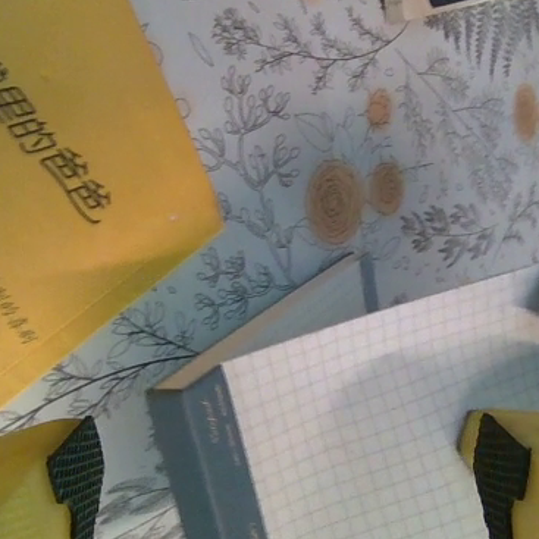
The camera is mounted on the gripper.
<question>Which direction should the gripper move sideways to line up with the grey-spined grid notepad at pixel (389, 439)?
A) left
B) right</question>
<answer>B)</answer>
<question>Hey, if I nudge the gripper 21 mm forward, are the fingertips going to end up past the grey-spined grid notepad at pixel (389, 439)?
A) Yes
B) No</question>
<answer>B)</answer>
